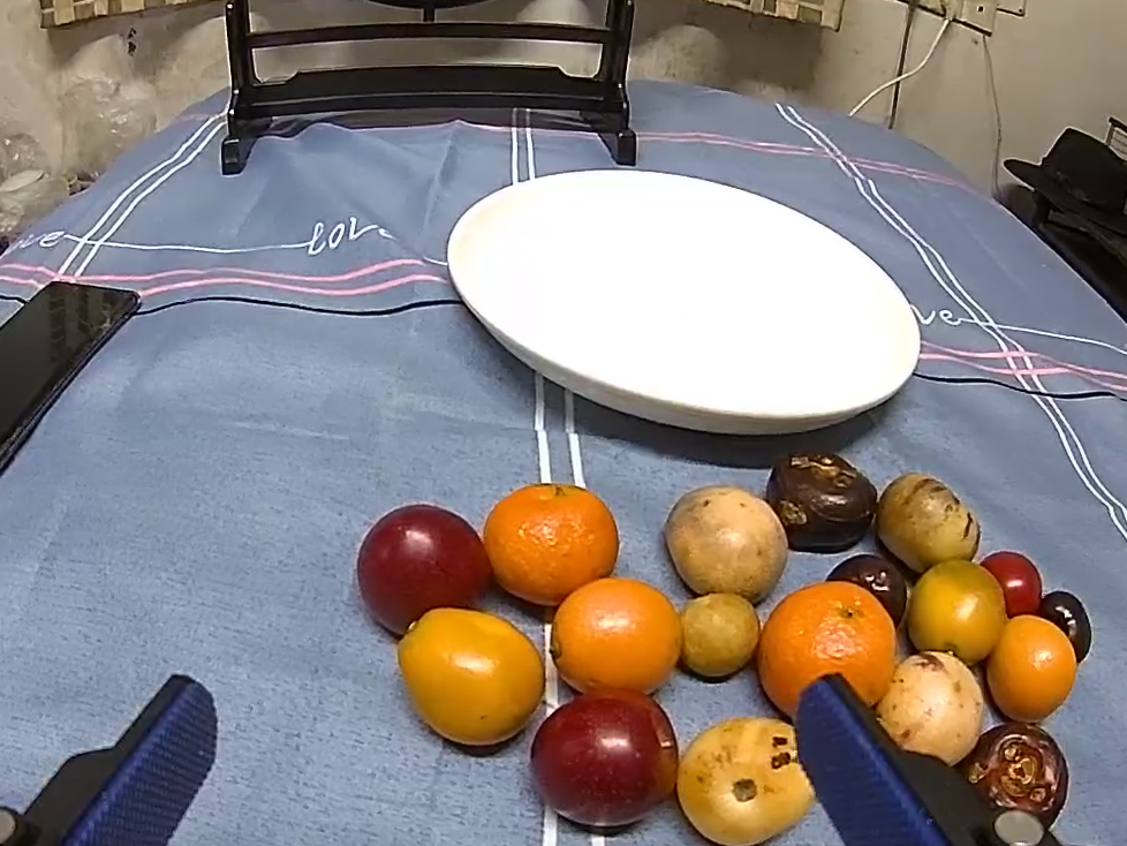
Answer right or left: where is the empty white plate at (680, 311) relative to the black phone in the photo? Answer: right
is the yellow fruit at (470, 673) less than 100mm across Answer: yes
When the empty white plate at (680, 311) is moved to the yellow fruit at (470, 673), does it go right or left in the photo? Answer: left
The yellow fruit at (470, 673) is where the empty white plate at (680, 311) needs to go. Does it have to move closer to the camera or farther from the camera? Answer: closer
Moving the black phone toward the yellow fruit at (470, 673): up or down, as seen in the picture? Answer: down
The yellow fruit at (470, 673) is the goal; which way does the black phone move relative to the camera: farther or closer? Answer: closer
